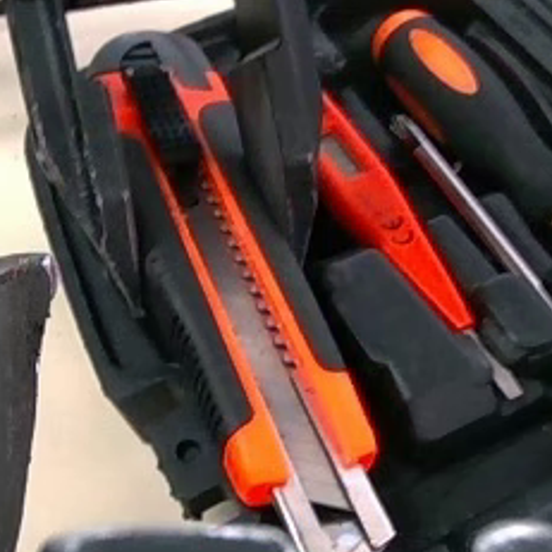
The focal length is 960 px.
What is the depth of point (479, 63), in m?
0.265
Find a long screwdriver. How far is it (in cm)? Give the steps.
Position in the image: (474, 120)
Edges: (466, 166), (522, 113)
Size in pixels = √((522 − 466)² + (166 − 113)²) = 77 px
True size ≈ 2.1 cm
Distance from the camera = focal length × true size ÷ size in pixels = 960 × 2.1 ÷ 77 = 26.2 cm
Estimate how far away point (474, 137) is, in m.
0.253
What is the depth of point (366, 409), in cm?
21.7
